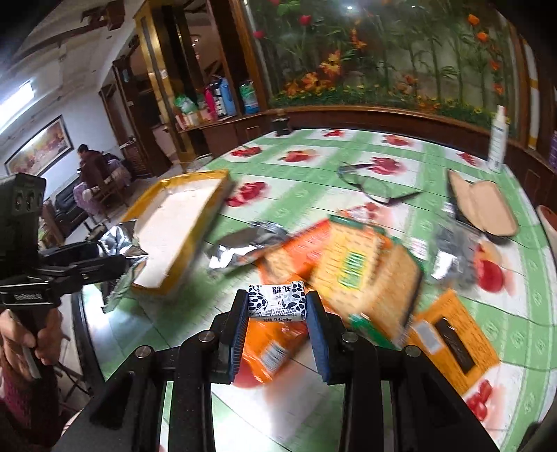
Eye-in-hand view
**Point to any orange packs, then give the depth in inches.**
(275, 344), 6.2 in

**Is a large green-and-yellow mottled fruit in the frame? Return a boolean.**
false

